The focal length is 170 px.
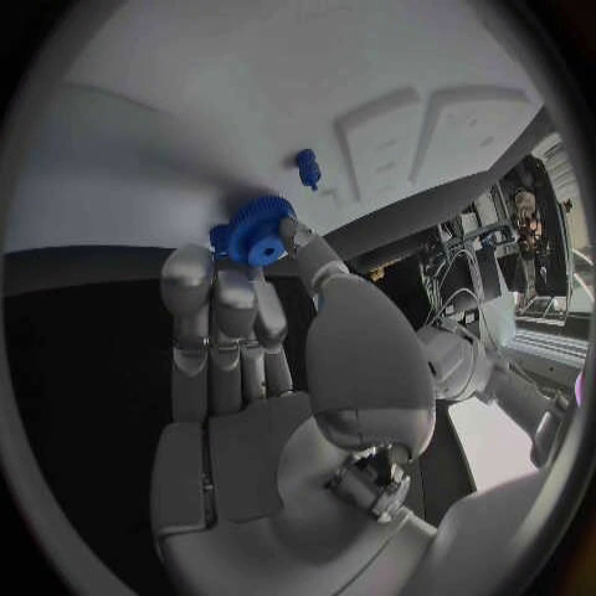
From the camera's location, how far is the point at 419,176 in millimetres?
135

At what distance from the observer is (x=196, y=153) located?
2.55 inches

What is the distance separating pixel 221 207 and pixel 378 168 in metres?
0.128

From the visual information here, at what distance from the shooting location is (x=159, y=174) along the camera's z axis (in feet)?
0.207

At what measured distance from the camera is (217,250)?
0.139 metres

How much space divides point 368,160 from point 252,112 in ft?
0.283

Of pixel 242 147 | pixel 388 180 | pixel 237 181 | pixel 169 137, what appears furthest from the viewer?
pixel 388 180

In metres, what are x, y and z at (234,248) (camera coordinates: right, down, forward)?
(-0.048, -0.031, 0.127)

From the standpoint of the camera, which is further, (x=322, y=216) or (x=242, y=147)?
(x=322, y=216)

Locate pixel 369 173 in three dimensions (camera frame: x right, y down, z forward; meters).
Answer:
(0.063, -0.083, 0.116)

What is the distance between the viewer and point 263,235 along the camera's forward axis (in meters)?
0.120

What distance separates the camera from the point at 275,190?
0.392 ft

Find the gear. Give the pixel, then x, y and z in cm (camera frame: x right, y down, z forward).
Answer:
(258, 229), at (-2.7, -4.2, 12.1)

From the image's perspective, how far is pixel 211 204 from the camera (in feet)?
0.351

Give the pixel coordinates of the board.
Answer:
[186, 101]

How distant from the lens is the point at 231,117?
55 millimetres

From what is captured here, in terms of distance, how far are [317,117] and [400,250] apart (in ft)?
4.453

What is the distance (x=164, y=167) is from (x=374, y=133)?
12.0cm
